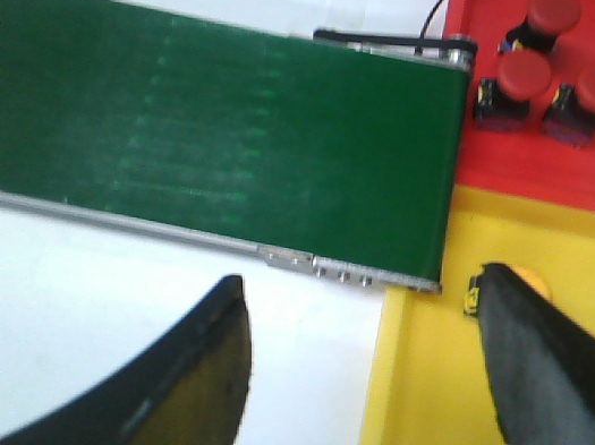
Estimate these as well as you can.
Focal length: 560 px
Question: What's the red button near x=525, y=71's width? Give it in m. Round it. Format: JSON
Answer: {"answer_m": 0.03}

